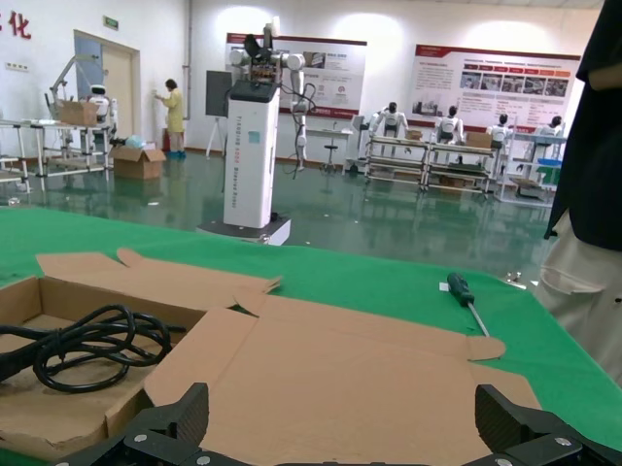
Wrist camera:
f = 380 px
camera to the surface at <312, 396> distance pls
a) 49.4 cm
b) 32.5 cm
b)

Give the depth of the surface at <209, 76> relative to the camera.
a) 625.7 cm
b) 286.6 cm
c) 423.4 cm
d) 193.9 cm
a)

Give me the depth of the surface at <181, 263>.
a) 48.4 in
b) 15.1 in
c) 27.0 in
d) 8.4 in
c)

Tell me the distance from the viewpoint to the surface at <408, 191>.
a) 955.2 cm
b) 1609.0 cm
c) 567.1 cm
c)

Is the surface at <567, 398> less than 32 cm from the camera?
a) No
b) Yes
a)

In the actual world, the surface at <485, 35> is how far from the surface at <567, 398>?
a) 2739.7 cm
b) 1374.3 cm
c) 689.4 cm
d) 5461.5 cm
c)

